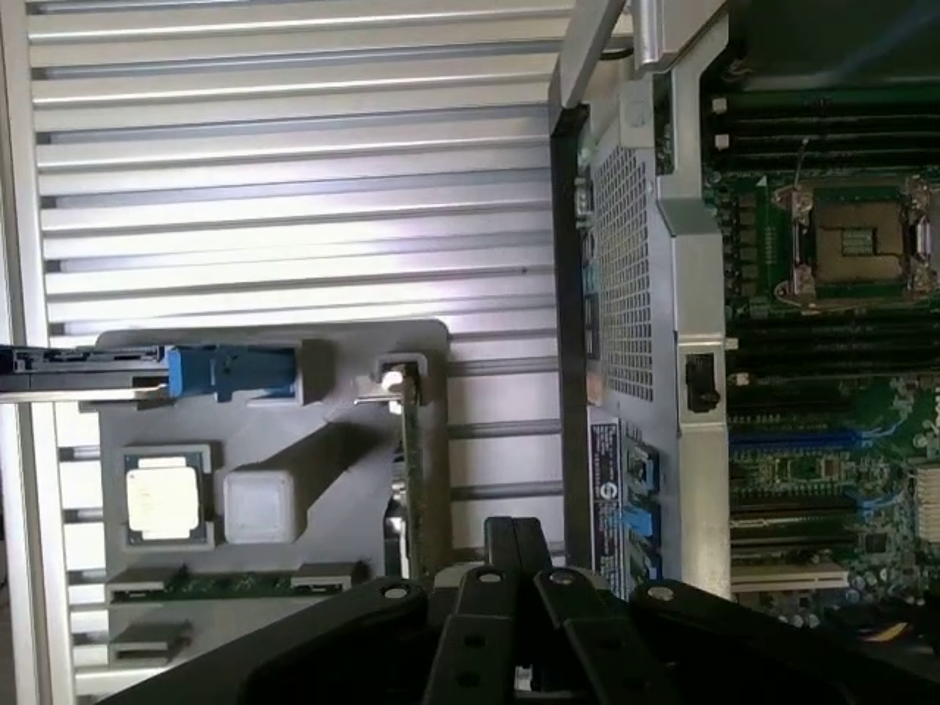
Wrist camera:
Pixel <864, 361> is 24 millimeters above the table.
